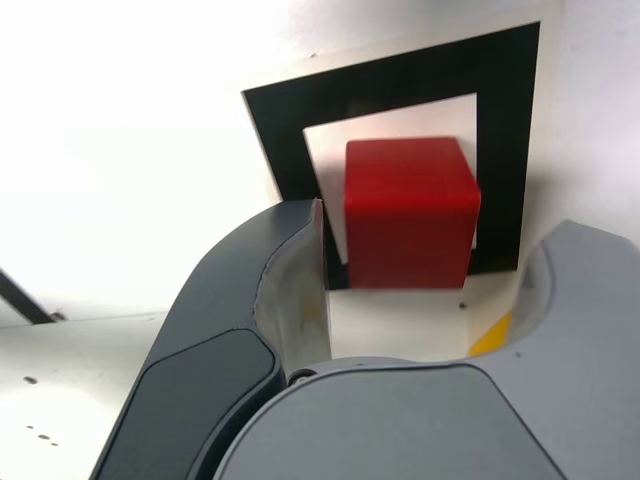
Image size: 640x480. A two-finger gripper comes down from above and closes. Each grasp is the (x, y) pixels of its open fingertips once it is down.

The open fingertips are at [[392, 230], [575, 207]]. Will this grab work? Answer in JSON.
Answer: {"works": false, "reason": "finger_hits_object"}

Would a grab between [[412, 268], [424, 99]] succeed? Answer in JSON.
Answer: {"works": true}

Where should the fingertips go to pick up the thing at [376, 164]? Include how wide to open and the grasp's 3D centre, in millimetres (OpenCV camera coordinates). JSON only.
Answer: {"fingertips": [[319, 199], [485, 197]], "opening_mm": 62, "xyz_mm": [32, -16, 148]}

